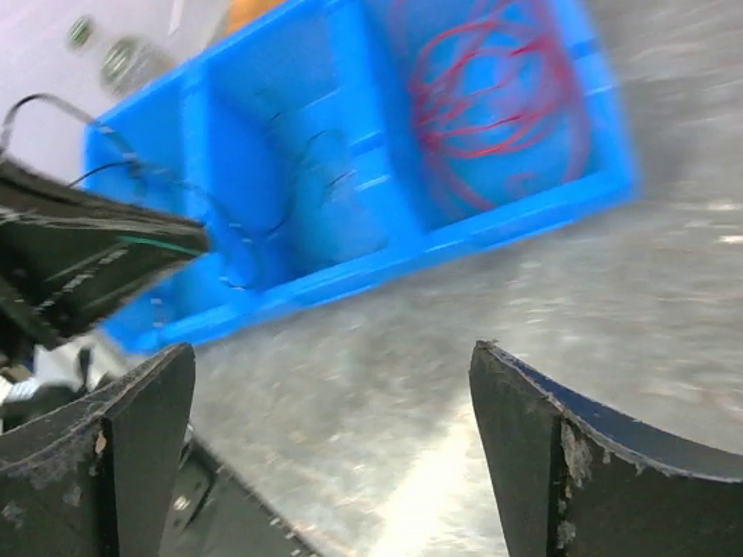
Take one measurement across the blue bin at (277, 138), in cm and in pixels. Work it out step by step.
Physical size ≈ 24.5 cm
Opposite edges: (293, 0), (384, 281)
Apparent size = √((384 − 293)² + (281 − 0)²) = 295 px
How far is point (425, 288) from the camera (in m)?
0.450
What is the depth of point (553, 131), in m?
0.423
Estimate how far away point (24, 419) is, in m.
0.434
